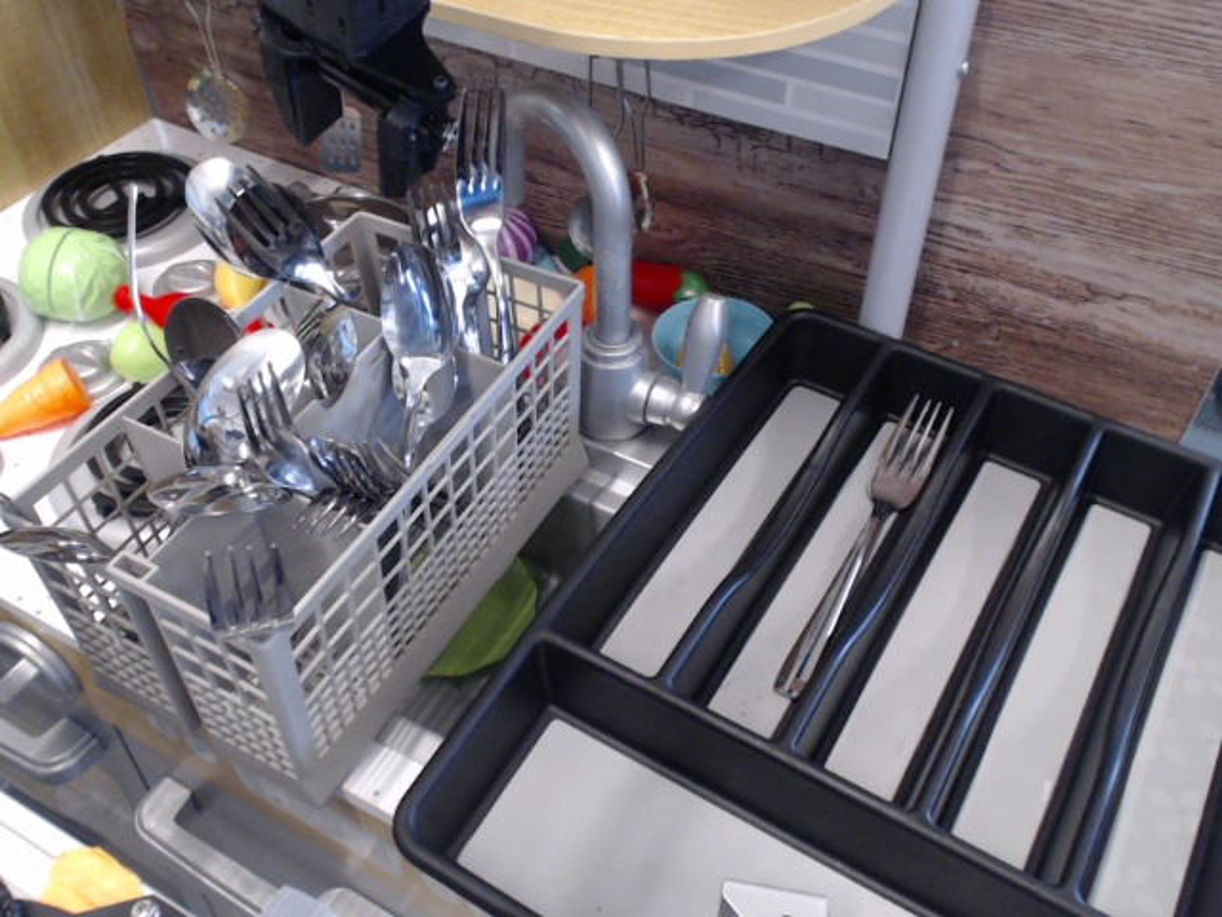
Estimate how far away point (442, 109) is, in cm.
46.5
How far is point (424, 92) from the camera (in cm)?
45.8
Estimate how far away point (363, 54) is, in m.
0.456
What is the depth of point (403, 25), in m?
0.470
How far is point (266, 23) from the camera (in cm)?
48.9
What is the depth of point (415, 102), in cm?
47.0
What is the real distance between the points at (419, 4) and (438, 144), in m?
0.056
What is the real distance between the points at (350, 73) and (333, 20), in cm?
3.7
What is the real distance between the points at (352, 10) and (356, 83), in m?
0.047
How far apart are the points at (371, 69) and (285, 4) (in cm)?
4.9
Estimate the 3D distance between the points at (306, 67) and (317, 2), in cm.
5.1
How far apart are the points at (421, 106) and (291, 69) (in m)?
0.064
